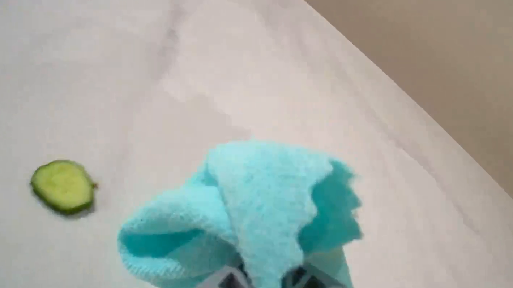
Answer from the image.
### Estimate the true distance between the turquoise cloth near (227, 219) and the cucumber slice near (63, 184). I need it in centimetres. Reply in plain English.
The turquoise cloth near (227, 219) and the cucumber slice near (63, 184) sit about 10.6 cm from each other.

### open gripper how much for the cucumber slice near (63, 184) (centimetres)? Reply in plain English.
The cucumber slice near (63, 184) is roughly 2.6 cm across.

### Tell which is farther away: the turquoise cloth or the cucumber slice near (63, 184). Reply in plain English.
Given the turquoise cloth and the cucumber slice near (63, 184), the farther one from the lens is the cucumber slice.

